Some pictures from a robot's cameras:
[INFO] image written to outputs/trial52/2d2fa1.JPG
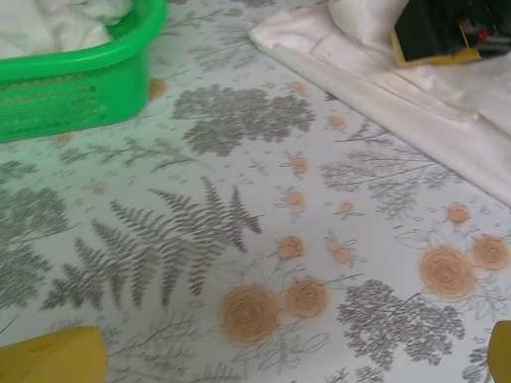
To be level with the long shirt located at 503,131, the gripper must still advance 0.286m.
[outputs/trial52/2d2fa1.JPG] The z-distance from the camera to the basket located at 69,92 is 0.286m.
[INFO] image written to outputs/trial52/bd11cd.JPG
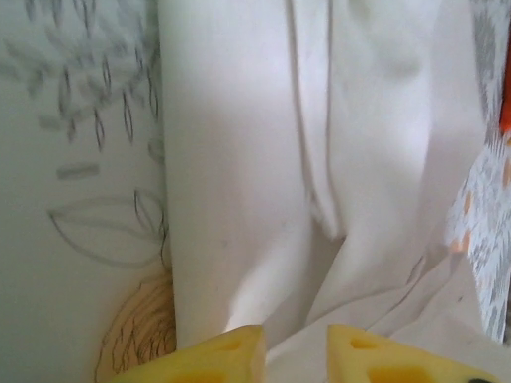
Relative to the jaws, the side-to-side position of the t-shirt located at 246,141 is 0.014m to the left.
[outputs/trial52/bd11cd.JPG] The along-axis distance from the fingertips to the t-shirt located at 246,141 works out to 0.035m.
